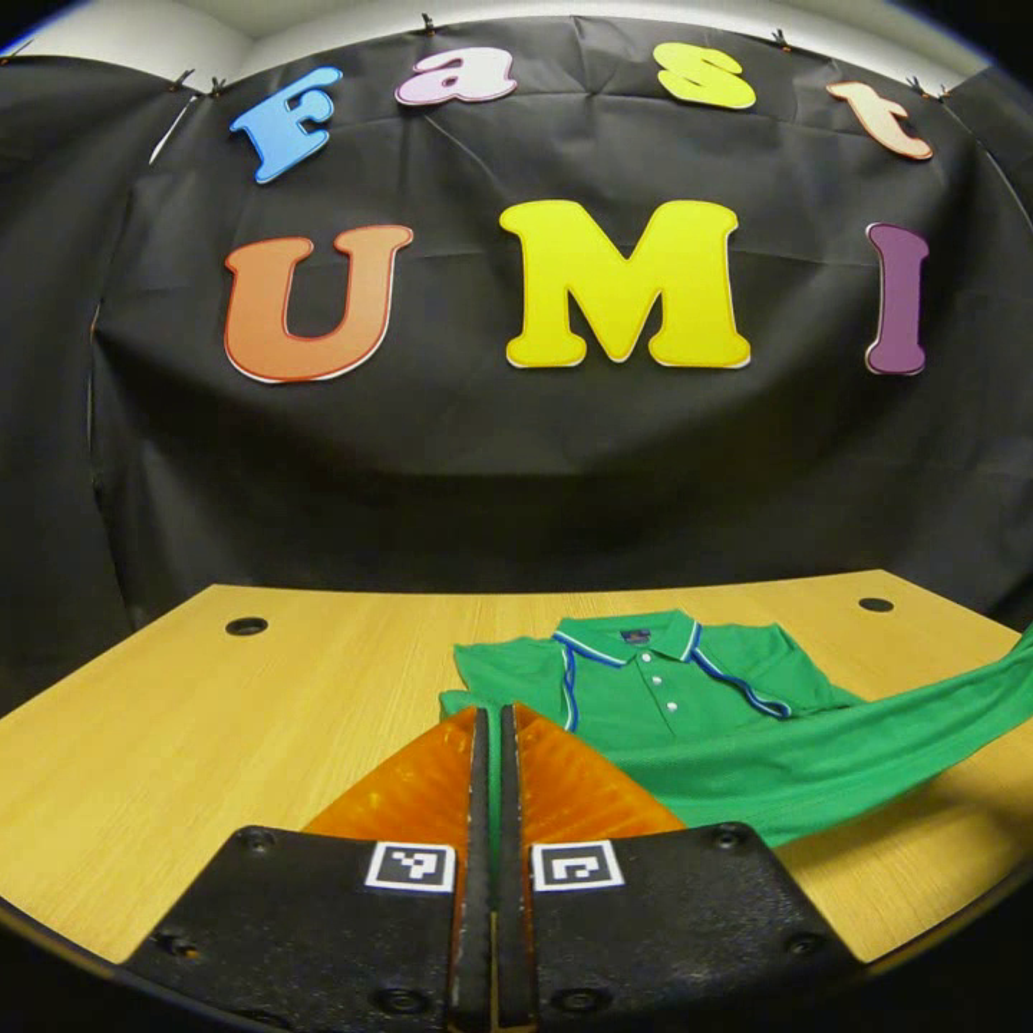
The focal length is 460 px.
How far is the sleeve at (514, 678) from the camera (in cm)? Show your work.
Actual size ≈ 8.6 cm
Opposite edges: (460, 676), (561, 681)
Size in pixels = √((561 − 460)² + (681 − 676)²) = 101 px
Depth = focal length × actual size ÷ size in pixels = 460 × 8.6 ÷ 101 = 39.2 cm
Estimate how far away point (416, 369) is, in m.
0.572
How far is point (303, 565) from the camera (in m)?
0.641
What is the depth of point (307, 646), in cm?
44.6
